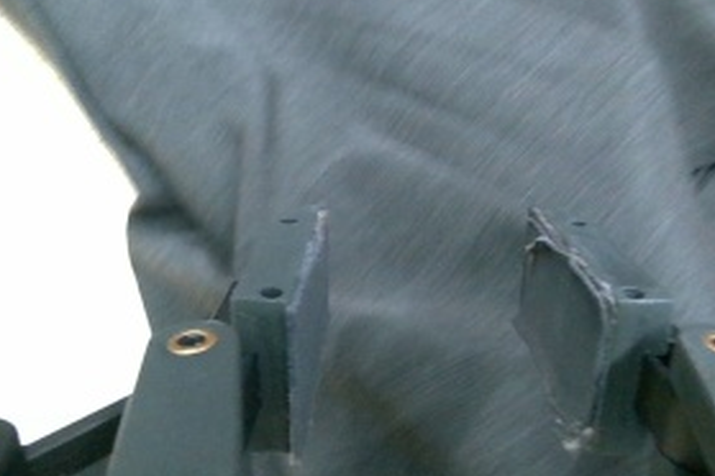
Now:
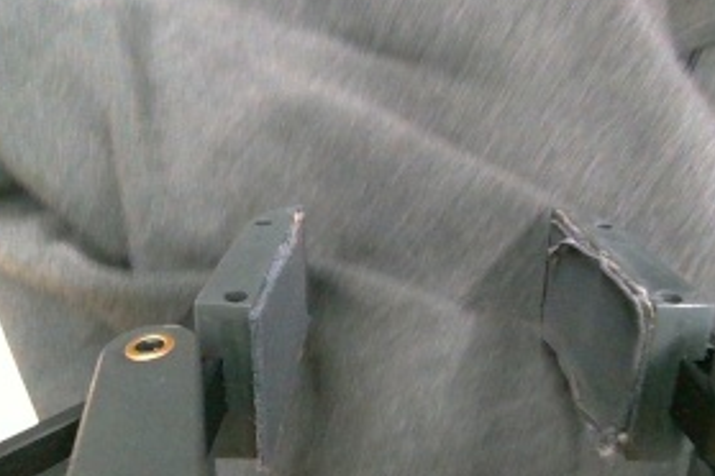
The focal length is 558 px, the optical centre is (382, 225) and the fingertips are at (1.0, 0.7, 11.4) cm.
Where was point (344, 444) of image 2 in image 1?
[369, 443]
